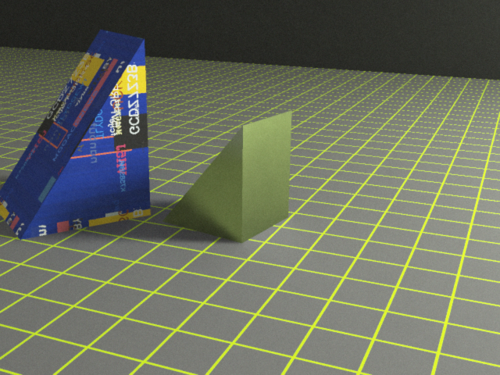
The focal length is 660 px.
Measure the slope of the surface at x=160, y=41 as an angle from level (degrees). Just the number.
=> 90
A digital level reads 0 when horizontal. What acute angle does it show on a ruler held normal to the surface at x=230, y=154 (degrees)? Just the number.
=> 0
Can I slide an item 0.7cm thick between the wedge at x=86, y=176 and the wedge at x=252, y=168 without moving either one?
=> yes
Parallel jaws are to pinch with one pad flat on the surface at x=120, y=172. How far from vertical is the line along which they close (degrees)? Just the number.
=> 90
